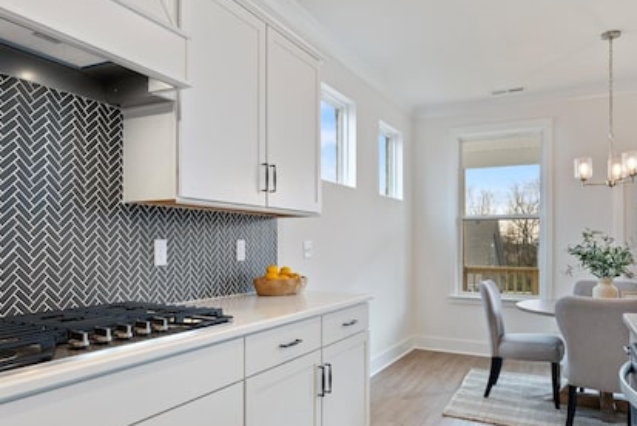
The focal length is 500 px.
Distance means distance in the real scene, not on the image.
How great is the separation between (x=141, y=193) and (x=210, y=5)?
817 mm

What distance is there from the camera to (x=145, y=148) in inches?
78.9

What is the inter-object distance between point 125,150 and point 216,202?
0.42 metres

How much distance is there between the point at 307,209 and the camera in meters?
2.81

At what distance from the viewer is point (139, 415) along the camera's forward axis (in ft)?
4.25

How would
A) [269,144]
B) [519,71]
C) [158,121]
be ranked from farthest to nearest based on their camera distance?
[519,71] > [269,144] > [158,121]

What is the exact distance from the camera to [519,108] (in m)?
5.48

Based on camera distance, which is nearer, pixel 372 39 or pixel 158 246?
pixel 158 246

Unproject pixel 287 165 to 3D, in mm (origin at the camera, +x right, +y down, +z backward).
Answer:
(-165, -240, -2648)

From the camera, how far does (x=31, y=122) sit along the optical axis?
1.74 metres

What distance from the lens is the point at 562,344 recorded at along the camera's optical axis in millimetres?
3651

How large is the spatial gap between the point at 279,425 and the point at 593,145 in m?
4.55

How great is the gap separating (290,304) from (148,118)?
102 centimetres

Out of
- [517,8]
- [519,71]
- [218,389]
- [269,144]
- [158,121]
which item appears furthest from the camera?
[519,71]

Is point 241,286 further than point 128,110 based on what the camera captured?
Yes

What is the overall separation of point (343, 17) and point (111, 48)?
2.31 metres

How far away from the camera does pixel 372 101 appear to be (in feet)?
15.7

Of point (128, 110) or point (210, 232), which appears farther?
point (210, 232)

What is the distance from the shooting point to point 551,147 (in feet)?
17.4

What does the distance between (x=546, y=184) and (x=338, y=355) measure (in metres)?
3.77

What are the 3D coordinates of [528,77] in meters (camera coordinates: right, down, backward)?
(1.93, -1.23, -4.86)

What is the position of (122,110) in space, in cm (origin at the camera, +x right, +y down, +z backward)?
(-81, -42, -206)

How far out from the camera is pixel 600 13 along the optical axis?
3.53 metres
